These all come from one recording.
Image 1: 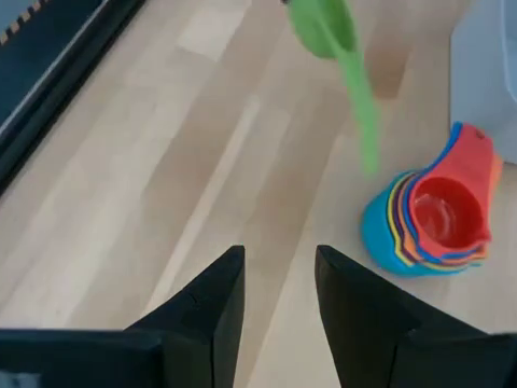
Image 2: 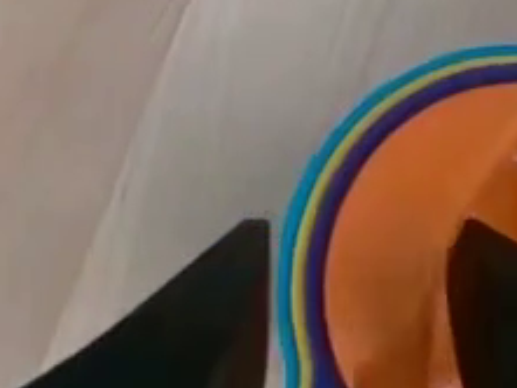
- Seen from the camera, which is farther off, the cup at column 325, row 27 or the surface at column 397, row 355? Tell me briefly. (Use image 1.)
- Probably the cup at column 325, row 27.
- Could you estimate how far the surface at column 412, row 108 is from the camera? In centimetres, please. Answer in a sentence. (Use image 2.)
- The surface at column 412, row 108 sits about 11.4 centimetres away.
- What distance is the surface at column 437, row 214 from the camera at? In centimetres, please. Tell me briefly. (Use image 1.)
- Depth: 28.5 centimetres.
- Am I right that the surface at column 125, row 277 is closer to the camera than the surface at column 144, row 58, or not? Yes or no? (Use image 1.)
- Yes.
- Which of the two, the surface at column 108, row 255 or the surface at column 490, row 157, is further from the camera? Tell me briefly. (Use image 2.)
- Farther: the surface at column 108, row 255
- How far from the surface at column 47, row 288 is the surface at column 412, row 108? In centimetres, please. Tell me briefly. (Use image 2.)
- About 10.4 centimetres apart.
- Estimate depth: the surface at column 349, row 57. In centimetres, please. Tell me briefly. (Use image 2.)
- 18.4 centimetres, roughly.
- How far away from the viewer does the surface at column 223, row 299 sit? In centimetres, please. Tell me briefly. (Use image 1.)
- Depth: 6.9 centimetres.
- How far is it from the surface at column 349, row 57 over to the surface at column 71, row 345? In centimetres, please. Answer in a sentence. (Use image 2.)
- I get 9.5 centimetres.
